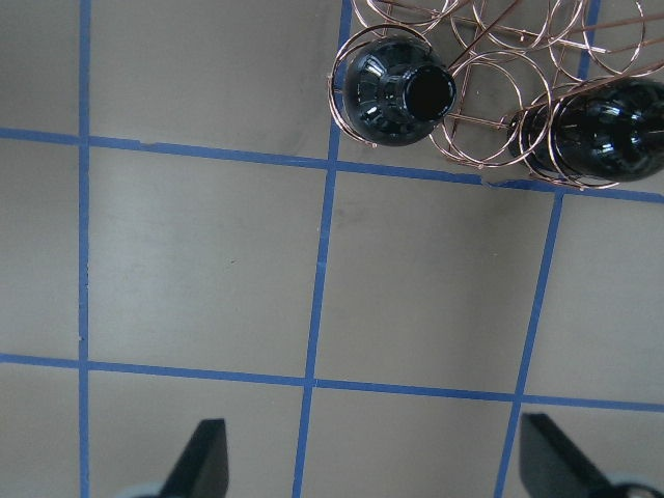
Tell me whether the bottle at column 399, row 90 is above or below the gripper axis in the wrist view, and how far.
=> 125 mm up
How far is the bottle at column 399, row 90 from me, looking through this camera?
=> 233 mm
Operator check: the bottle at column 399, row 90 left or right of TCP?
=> right
